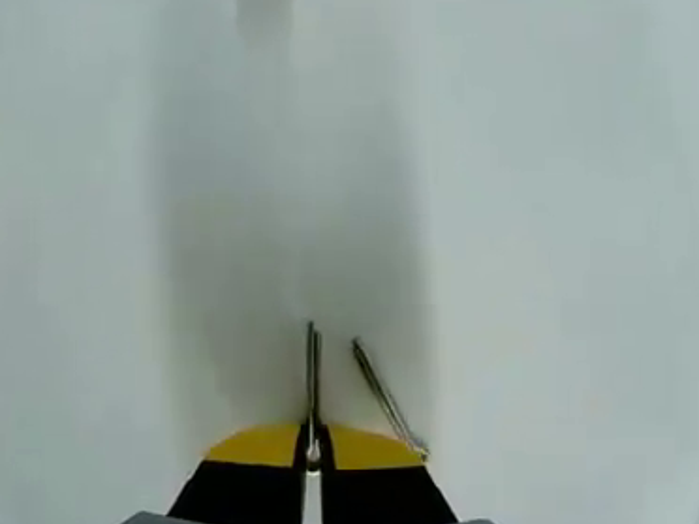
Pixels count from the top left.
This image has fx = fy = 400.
> Please tell me the depth of pixel (12, 318) as seen from the camera. No need to be exact.
11 cm
> What's the range from the camera to pixel (557, 220)? No need to be exact.
13 cm
> At what distance from the camera does the cotter pin at (312, 378) appear? No need to be exact.
12 cm
> How far from pixel (309, 410) is pixel (70, 245)? No need to be exact.
10 cm
> Based on this photo, what's the distance between pixel (224, 365) and the cotter pin at (312, 378)? No need to be exact.
3 cm
> Could you check if pixel (579, 177) is closer to the camera than 8 cm? Yes or no?
no
